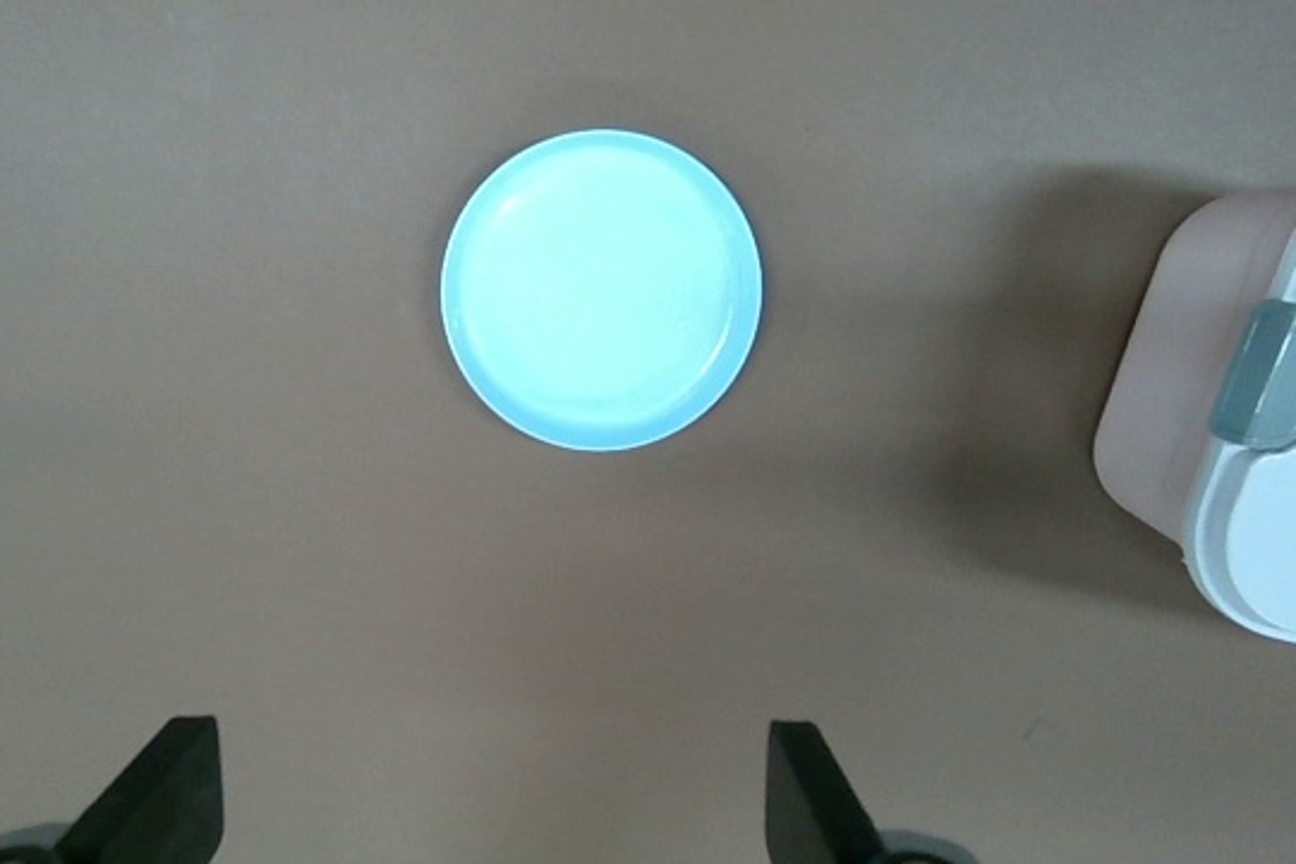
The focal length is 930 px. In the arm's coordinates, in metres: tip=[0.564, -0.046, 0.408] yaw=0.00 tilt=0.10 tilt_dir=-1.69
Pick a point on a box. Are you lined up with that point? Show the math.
Box: pixel (1215, 412)
Where the gripper would land: (542, 397)
Offset right in the image ~ 0.313 m
Offset up in the image ~ 0.010 m
Image right, in the arm's axes = (cos(yaw), sin(yaw)) = (cos(0.00), sin(0.00)) = (1.000, 0.000)
Image up, in the arm's axes = (-sin(yaw), cos(yaw)) = (0.000, 1.000)
Move = offset right * image right + offset up * image up = 0.313 * (1.000, 0.000) + 0.010 * (0.000, 1.000) = (0.313, 0.010) m
New position = tip + move = (0.564, -0.046) + (0.313, 0.010) = (0.877, -0.036) m
Distance to move = sqrt(0.313**2 + 0.010**2) = 0.313 m
Lined up (within 0.02 m)? 0.313 >= 0.02, so no
